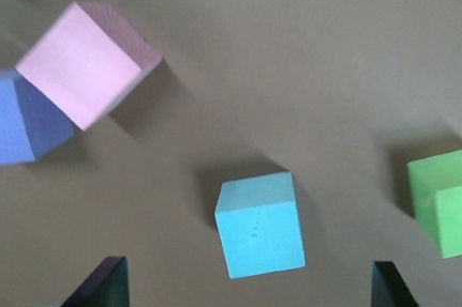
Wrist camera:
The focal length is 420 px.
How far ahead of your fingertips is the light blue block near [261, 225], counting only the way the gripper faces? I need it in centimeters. 15.0 centimeters
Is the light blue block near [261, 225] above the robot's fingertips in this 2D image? yes
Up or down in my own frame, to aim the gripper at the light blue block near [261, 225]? down
